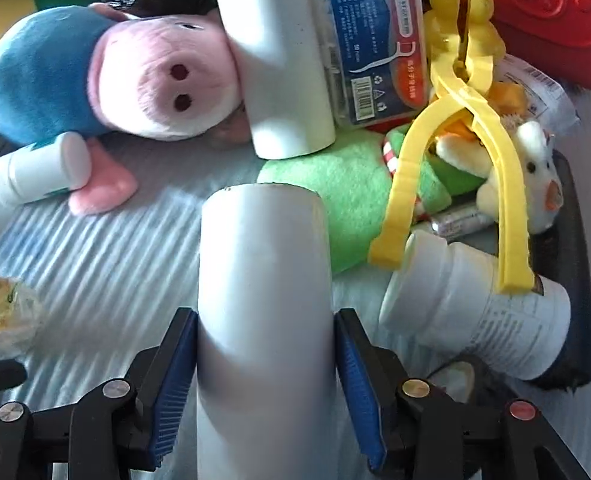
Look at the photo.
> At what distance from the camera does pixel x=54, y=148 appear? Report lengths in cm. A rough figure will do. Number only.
17
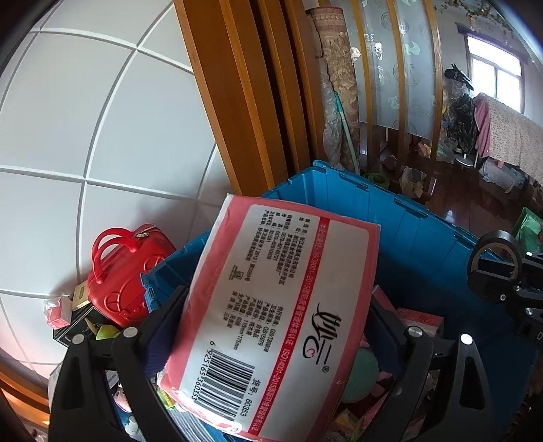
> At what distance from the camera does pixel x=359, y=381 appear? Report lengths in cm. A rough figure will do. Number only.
24
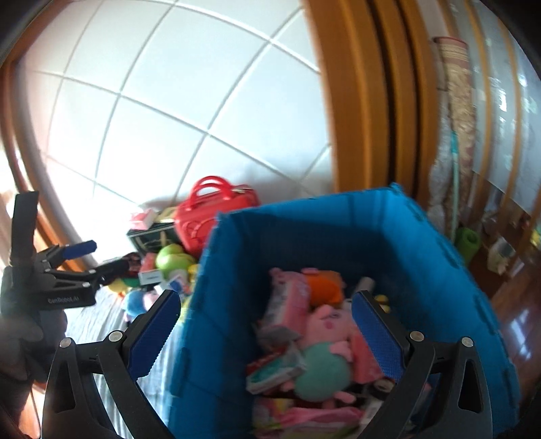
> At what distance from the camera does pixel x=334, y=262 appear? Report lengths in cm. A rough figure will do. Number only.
51
